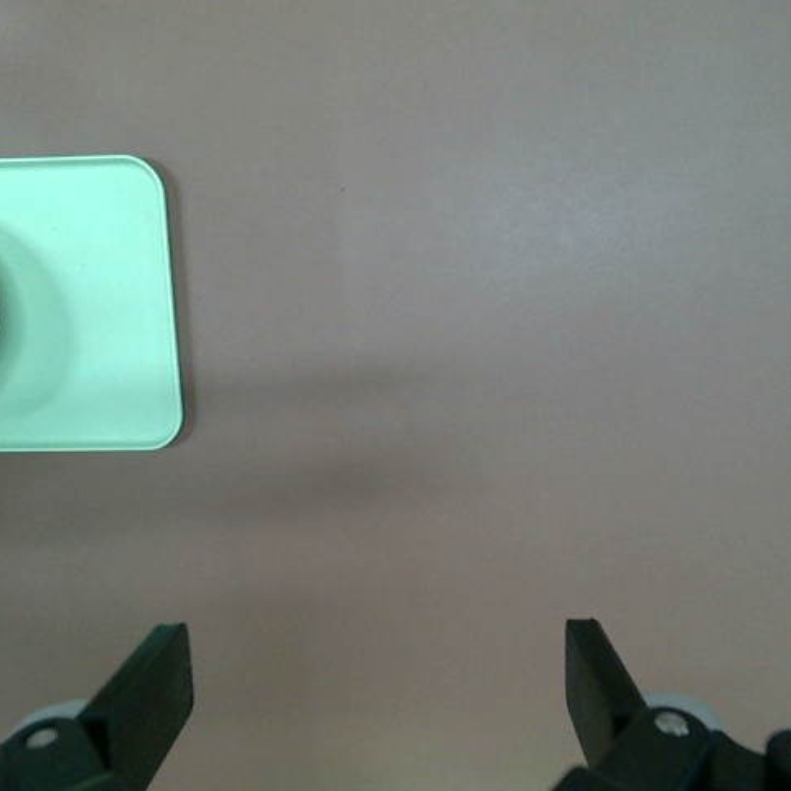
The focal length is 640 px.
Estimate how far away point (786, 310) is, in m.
0.558
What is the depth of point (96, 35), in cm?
54.7
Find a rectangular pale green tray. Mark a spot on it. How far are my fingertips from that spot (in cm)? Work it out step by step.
Where the fingertips would meet: at (378, 630), depth ~ 16.4 cm
Rectangular pale green tray: at (78, 374), depth ~ 59.5 cm
Forward = object depth - fingertip depth = 59.5 - 16.4 = 43.1 cm
Right of the fingertips ~ -31.1 cm
Down from the fingertips ~ -8.2 cm
Total distance = sqrt(forward**2 + right**2 + down**2) = sqrt(43.1**2 + (-31.1)**2 + (-8.2)**2) = 53.8 cm
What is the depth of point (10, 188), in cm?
57.0
